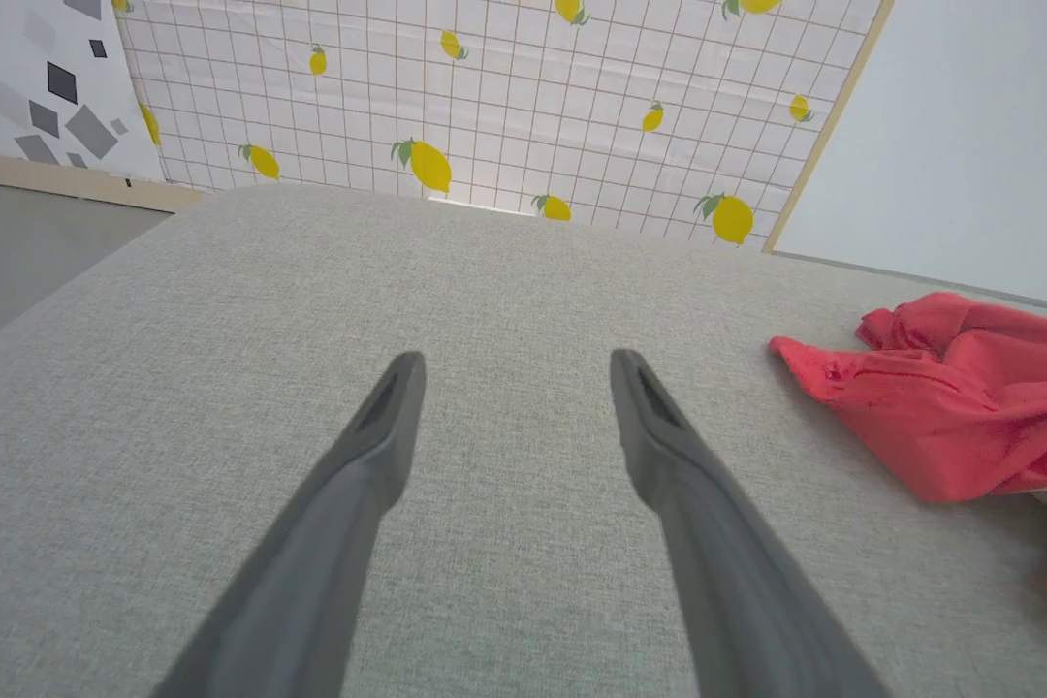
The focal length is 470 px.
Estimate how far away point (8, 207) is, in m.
0.979
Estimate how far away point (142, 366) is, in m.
0.233
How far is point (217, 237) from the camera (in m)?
0.341
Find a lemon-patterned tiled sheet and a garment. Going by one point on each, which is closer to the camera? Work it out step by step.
Lemon-patterned tiled sheet: pixel (621, 114), depth ≈ 81.3 cm
Garment: pixel (979, 396), depth ≈ 20.4 cm
Depths: 20.4 < 81.3
Answer: garment
